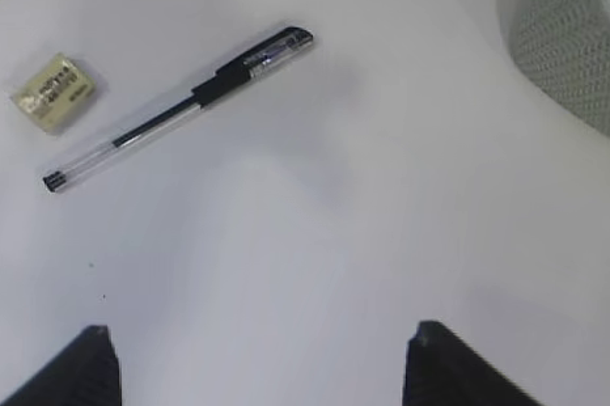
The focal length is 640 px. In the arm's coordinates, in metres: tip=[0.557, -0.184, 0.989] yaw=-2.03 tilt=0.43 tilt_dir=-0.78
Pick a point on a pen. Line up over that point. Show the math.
Pen: at (295, 41)
Where the gripper would land: (195, 250)
Error right in the picture ≈ 0.051 m
Error up in the picture ≈ 0.105 m
Picture right, in the arm's axes = (cos(yaw), sin(yaw)) = (cos(-2.03), sin(-2.03)) = (-0.443, -0.896)
Picture up, in the arm's axes = (-sin(yaw), cos(yaw)) = (0.896, -0.443)
Move = error right · picture right + error up · picture up = 0.051 · (-0.443, -0.896) + 0.105 · (0.896, -0.443) = (0.071, -0.092) m
New position = tip + move = (0.557, -0.184) + (0.071, -0.092) = (0.628, -0.276) m
Distance to move = √(0.071² + (-0.092)²) = 0.116 m
Already lined up (within 0.02 m)? 0.116 ≥ 0.02, so no
